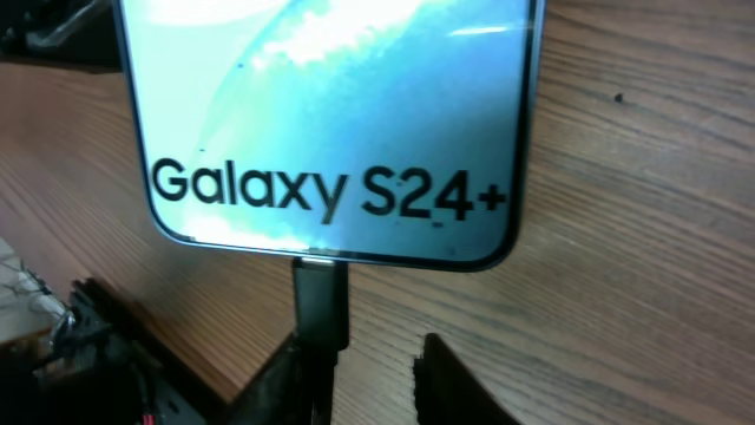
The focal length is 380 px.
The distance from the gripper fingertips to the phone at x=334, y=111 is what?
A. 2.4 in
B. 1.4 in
A. 2.4 in
